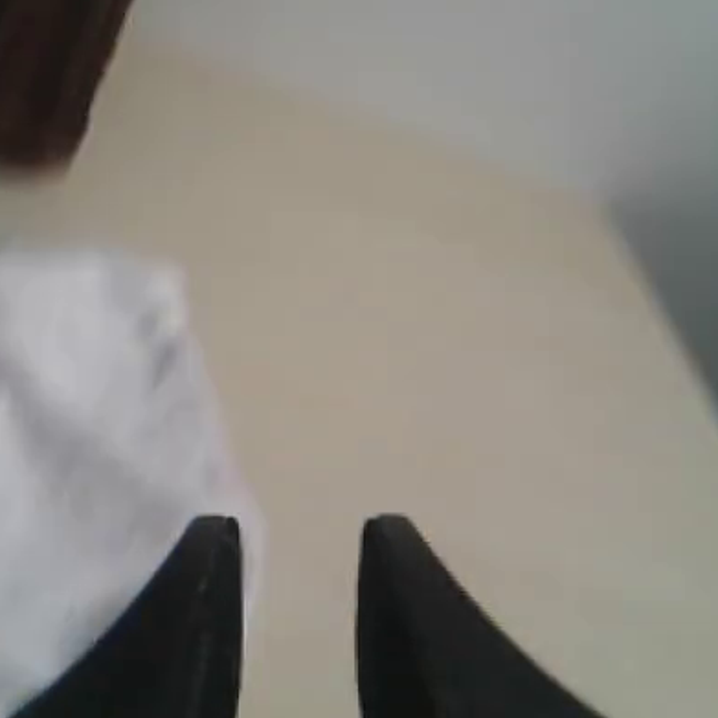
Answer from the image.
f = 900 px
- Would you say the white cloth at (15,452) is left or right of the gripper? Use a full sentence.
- The white cloth is positioned to the gripper's left.
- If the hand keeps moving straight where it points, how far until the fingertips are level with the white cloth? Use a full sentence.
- To be level with the white cloth, the gripper must still advance 18.5 centimetres.
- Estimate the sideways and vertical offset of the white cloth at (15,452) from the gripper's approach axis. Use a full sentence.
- The sideways and vertical offset from the gripper's axis to the white cloth at (15,452) is 9.8 centimetres to the left and 7.8 centimetres down.
